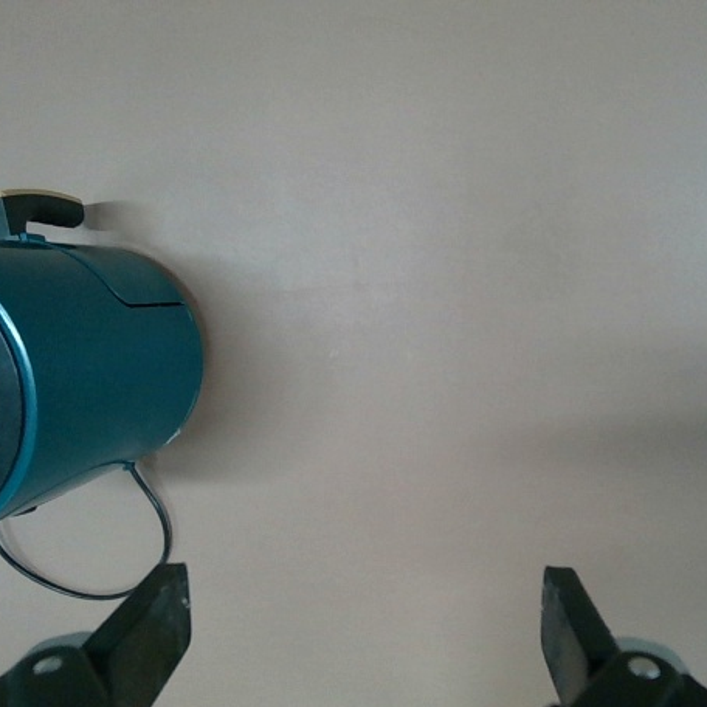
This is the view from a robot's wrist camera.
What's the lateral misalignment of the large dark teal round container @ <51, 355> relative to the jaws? left by 23.0 centimetres
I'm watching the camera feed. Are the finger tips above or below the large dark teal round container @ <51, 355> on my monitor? below
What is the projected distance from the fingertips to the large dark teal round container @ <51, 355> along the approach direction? about 24.9 centimetres
